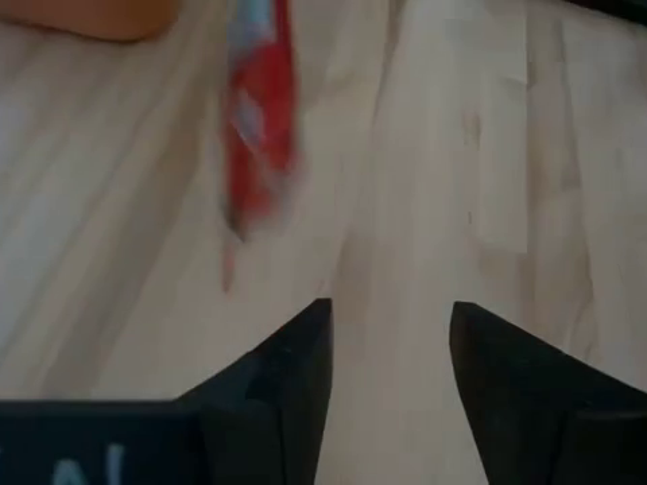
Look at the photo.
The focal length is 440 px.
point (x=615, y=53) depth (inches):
18.0
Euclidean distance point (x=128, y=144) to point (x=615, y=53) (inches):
19.7
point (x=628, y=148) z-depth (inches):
15.1
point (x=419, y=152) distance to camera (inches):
13.6
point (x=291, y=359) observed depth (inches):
2.9
